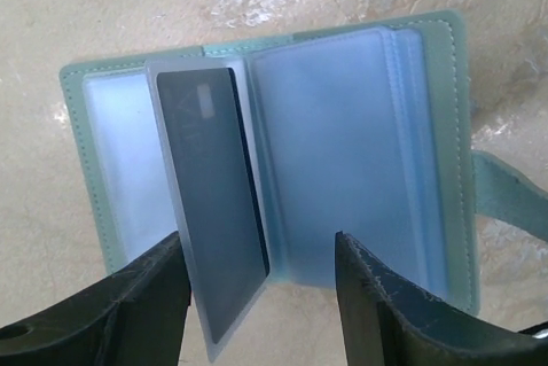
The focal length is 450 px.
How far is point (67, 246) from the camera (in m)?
0.200
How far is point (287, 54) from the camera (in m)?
0.145
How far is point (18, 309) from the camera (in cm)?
20.9
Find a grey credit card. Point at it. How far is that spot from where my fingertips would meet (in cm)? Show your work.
Where the fingertips would meet: at (262, 241), depth: about 14.8 cm
Grey credit card: at (217, 209), depth: about 14.7 cm
Ahead = object depth - fingertip depth = 14.7 - 14.8 = -0.1 cm
Right of the fingertips: about -1.5 cm
Down from the fingertips: about -1.1 cm
Total distance = sqrt(ahead^2 + right^2 + down^2) = sqrt((-0.1)^2 + (-1.5)^2 + (-1.1)^2) = 1.9 cm
